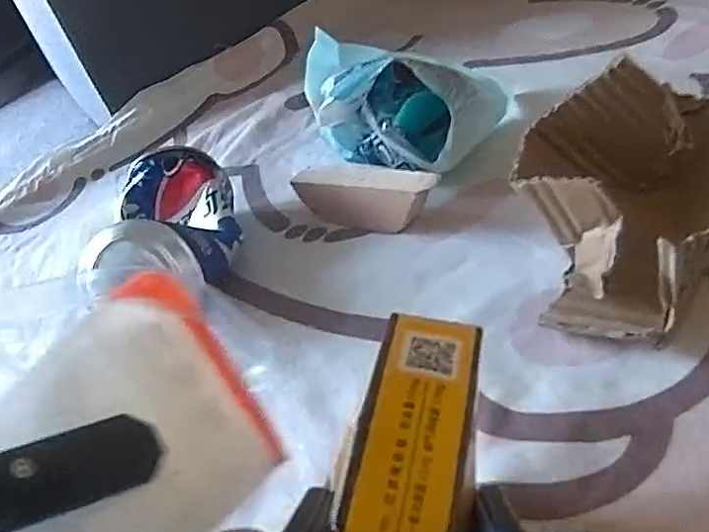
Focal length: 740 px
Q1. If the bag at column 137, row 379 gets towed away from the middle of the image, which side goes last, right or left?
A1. right

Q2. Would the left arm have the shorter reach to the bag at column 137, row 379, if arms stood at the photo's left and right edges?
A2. yes

